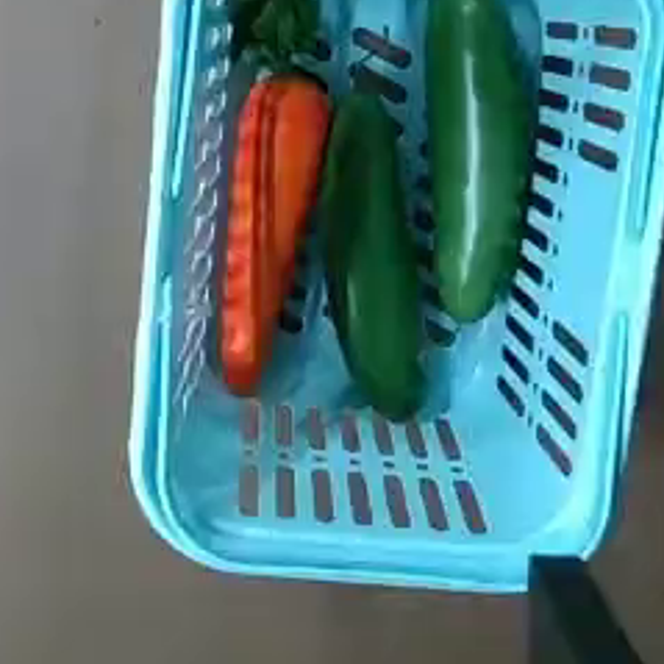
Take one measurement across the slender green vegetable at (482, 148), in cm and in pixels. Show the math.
Actual span ≈ 4.8 cm
Opposite edges: (432, 151), (532, 146)
Apparent span = √((532 − 432)² + (151 − 146)²) = 100 px
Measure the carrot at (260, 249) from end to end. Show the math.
Actual span ≈ 16.4 cm
Opposite edges: (235, 389), (292, 75)
Apparent span = √((292 − 235)² + (389 − 75)²) = 319 px
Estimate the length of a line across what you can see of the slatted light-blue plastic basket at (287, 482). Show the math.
Actual span ≈ 20.0 cm
Opposite edges: (149, 212), (657, 261)
Apparent span = √((657 − 149)² + (261 − 212)²) = 510 px
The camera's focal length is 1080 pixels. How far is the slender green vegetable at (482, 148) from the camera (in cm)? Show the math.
Distance from the camera = focal length × actual span ÷ apparent span = 1080 × 4.8 ÷ 100 = 51.8 cm
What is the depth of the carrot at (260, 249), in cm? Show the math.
Distance from the camera = focal length × actual span ÷ apparent span = 1080 × 16.4 ÷ 319 = 55.5 cm
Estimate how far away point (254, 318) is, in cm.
54.3
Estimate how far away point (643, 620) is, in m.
0.613
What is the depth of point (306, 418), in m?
0.554
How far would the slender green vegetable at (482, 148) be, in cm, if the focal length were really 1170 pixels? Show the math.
Distance from the camera = focal length × actual span ÷ apparent span = 1170 × 4.8 ÷ 100 = 56.2 cm
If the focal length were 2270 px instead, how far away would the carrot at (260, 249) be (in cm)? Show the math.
Distance from the camera = focal length × actual span ÷ apparent span = 2270 × 16.4 ÷ 319 = 116.7 cm
